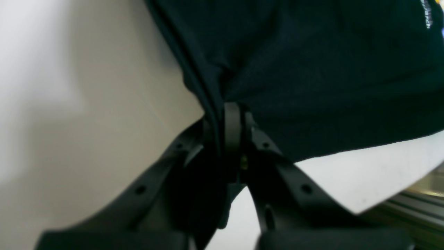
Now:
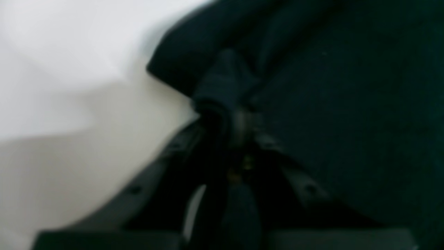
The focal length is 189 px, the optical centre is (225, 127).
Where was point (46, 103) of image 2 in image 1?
out of view
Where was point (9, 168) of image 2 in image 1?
out of view
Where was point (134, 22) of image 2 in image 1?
out of view
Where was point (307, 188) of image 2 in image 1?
on the gripper
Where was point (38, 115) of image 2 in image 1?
out of view
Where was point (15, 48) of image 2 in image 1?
out of view
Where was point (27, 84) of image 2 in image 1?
out of view
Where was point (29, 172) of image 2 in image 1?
out of view
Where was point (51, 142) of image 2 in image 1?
out of view
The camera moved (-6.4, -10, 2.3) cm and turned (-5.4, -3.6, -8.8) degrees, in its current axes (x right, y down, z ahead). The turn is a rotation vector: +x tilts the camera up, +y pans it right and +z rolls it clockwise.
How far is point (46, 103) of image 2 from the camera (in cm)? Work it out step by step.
Same point in image 1: out of view, so can't triangulate
Depth by eye ≈ 11.1 cm
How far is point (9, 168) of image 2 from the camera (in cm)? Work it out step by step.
Same point in image 1: out of view, so can't triangulate
Depth by eye ≈ 11.3 cm
